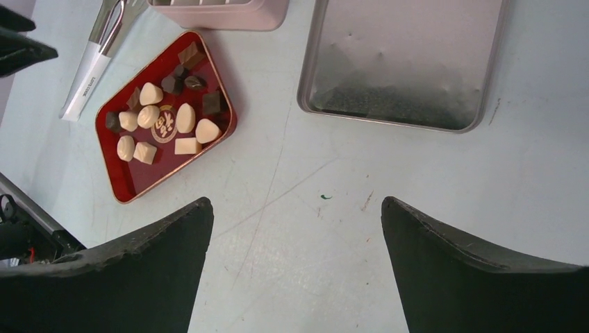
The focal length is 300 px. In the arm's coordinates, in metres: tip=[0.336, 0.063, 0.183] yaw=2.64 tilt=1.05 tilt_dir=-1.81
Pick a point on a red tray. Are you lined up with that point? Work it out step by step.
Red tray: pixel (135, 176)
Going straight down, the gripper lands at: (370, 200)
Offset right in the image ≈ -0.352 m
Offset up in the image ≈ 0.042 m
Image right, in the arm's axes = (cos(yaw), sin(yaw)) = (cos(2.64), sin(2.64)) = (-0.877, 0.481)
Image up, in the arm's axes = (-sin(yaw), cos(yaw)) = (-0.481, -0.877)
Move = offset right × image right + offset up × image up = -0.352 × (-0.877, 0.481) + 0.042 × (-0.481, -0.877) = (0.289, -0.206) m
Target = tip + move = (0.336, 0.063) + (0.289, -0.206) = (0.625, -0.143) m
Length of the move = √(0.289² + (-0.206)²) = 0.355 m
Lined up (within 0.02 m)? 0.355 ≥ 0.02, so no
